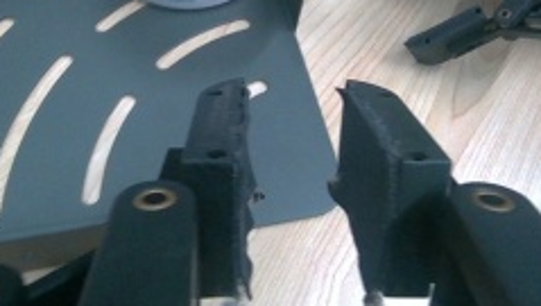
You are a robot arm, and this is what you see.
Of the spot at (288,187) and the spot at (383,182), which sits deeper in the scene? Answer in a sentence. The spot at (288,187) is deeper.
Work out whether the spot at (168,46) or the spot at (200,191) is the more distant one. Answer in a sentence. The farther one is the spot at (168,46).
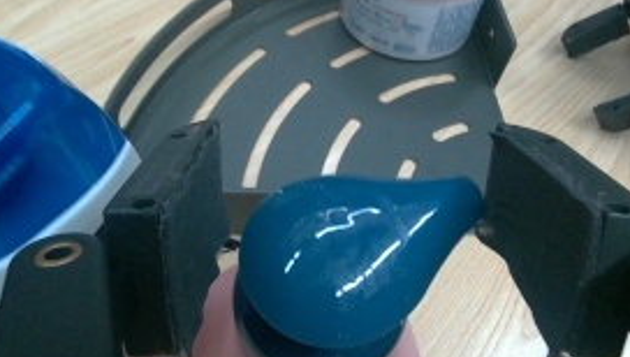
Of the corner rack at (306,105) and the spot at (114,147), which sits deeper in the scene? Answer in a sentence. The corner rack at (306,105) is deeper.
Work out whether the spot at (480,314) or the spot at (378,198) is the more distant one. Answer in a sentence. The farther one is the spot at (480,314).
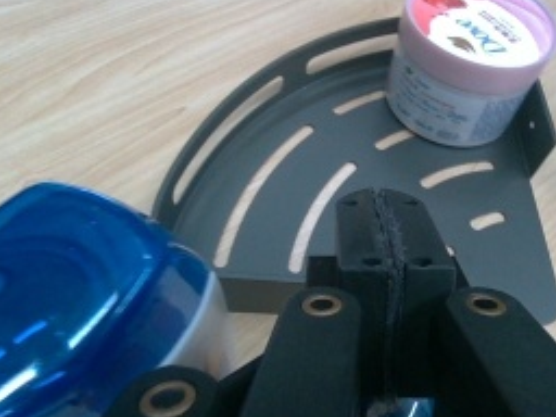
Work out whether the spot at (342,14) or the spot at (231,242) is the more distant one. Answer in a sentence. The farther one is the spot at (342,14).
